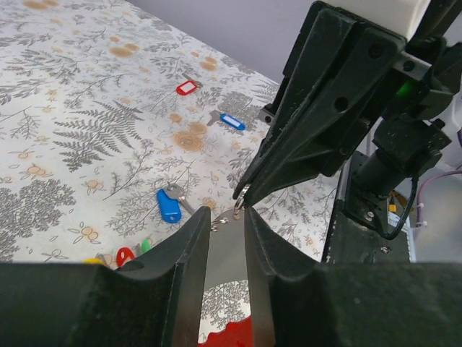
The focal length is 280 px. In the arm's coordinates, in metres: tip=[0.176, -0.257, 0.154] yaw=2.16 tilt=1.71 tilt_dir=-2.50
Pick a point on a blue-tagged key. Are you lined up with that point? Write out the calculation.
Blue-tagged key: pixel (170, 212)
Where the gripper would land if lowered vertically: (171, 317)
Offset right in the image: about -0.018 m
Offset up in the image: about 0.106 m
Image right, in the arm's axes = (cos(yaw), sin(yaw)) = (cos(2.16), sin(2.16)) = (-0.556, 0.831)
Image up, in the arm's axes = (-sin(yaw), cos(yaw)) = (-0.831, -0.556)
Move = offset right * image right + offset up * image up = -0.018 * (-0.556, 0.831) + 0.106 * (-0.831, -0.556) = (-0.078, -0.074) m
Goal = tip + move = (0.176, -0.257) + (-0.078, -0.074) = (0.098, -0.331) m
Length of the move = sqrt((-0.078)^2 + (-0.074)^2) = 0.108 m
Lined up (within 0.02 m)? 0.108 >= 0.02, so no
